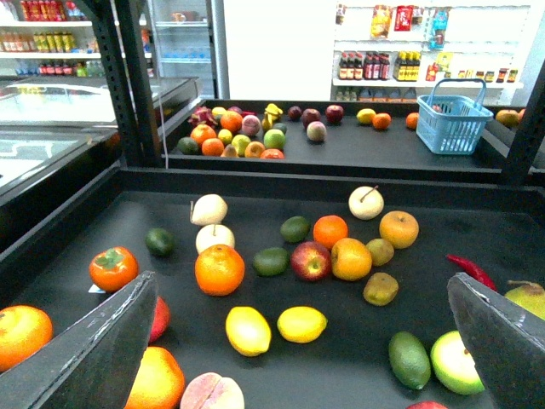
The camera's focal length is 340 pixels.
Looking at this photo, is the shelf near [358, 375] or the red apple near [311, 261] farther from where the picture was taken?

red apple

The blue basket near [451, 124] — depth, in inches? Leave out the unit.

52.9

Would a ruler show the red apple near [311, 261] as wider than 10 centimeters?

no

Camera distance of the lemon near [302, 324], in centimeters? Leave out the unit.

55.8

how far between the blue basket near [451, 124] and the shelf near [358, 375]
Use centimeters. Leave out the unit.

116.7

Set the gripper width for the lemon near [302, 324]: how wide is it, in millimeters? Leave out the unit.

83

